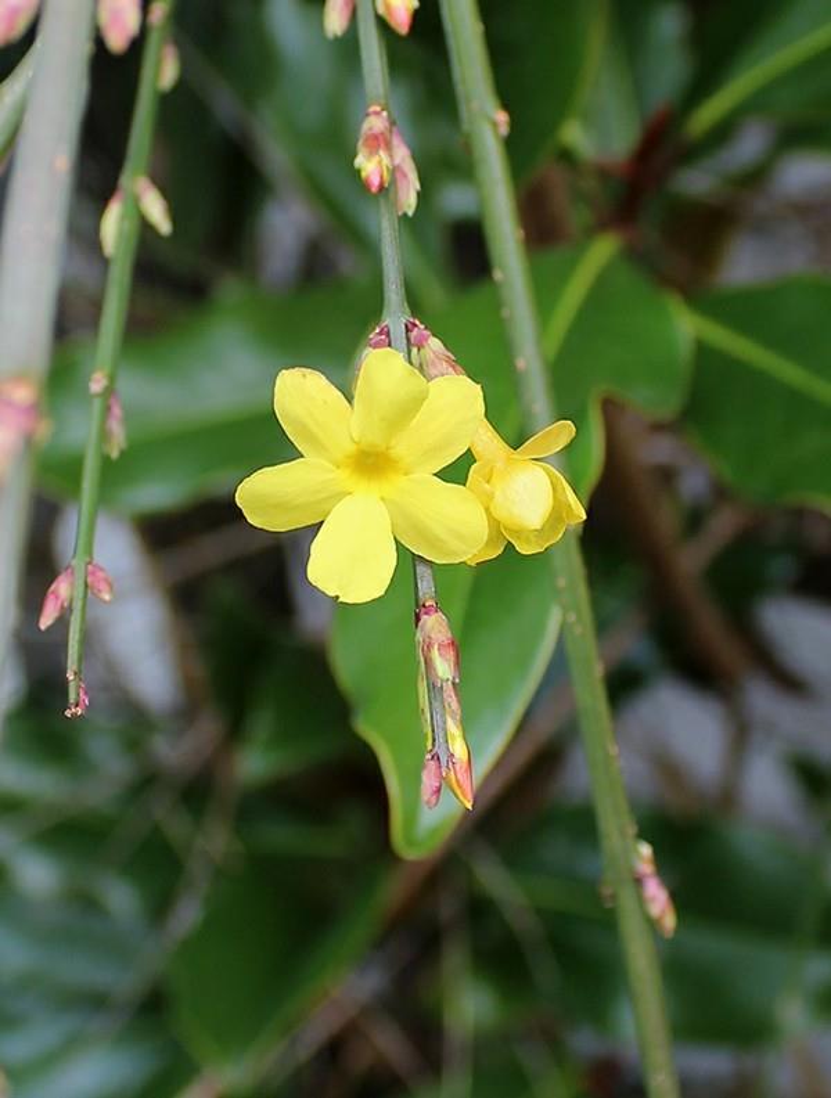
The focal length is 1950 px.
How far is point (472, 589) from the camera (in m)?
0.26
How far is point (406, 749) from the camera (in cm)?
24.1
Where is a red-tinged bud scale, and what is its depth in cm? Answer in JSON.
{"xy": [654, 891], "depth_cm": 19.5}
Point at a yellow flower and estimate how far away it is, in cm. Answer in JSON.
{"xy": [370, 474], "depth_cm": 17.7}
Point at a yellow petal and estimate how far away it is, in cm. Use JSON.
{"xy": [290, 495], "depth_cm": 17.3}
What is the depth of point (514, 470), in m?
0.18
